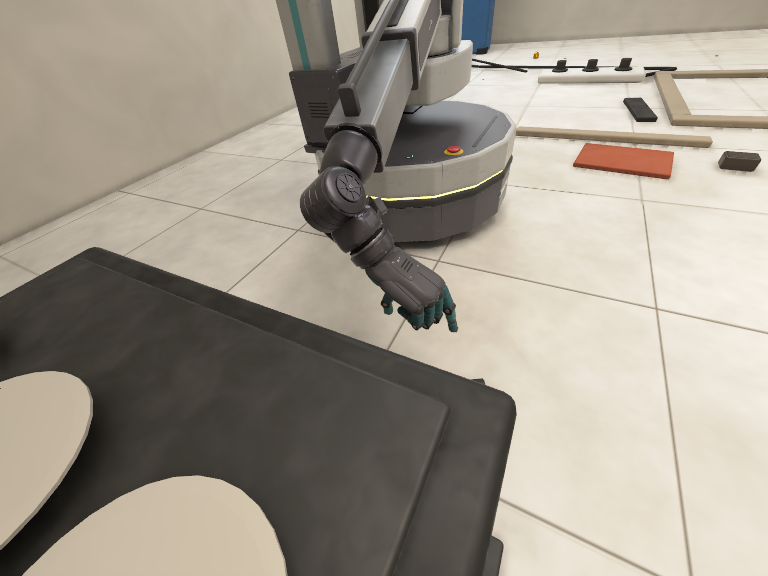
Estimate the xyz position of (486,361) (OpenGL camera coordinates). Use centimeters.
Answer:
(20.7, -14.9, -63.9)

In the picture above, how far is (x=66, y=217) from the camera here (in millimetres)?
1345

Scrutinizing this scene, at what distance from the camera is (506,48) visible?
10.824 feet

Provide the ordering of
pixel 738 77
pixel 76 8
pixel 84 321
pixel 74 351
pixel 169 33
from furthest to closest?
pixel 738 77, pixel 169 33, pixel 76 8, pixel 84 321, pixel 74 351

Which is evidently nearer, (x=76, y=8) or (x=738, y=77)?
(x=76, y=8)

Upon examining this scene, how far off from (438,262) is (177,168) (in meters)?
1.55

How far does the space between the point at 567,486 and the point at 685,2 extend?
4382mm

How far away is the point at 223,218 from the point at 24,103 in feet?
2.81

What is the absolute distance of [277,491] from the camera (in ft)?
0.74

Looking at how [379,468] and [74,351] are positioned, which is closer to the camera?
[379,468]

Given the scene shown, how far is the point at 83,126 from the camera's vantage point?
134.6 centimetres

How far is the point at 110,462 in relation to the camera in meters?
0.25

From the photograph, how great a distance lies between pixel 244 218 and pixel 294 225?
0.22 metres

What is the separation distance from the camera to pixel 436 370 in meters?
0.30

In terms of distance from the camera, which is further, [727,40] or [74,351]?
[727,40]

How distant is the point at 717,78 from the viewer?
1840 mm

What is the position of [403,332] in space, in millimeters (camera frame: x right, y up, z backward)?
(44, -101, -714)

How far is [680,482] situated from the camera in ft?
1.52

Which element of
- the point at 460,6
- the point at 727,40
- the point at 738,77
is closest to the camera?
the point at 460,6

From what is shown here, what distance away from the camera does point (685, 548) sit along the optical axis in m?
0.41

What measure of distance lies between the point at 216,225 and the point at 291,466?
1.14m

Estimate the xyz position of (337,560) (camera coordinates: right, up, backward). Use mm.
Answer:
(-29, -168, -195)

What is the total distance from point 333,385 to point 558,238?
858mm
